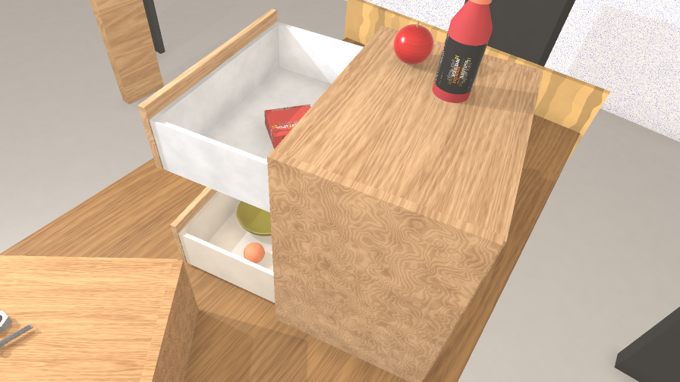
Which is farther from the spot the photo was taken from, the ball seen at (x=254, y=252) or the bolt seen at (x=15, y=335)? the ball
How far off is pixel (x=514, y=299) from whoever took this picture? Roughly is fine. 165cm
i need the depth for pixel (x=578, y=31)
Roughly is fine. 247cm
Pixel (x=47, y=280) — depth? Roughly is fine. 67cm
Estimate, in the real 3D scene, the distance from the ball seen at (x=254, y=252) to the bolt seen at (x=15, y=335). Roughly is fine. 39cm
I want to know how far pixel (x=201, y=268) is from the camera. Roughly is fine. 87cm
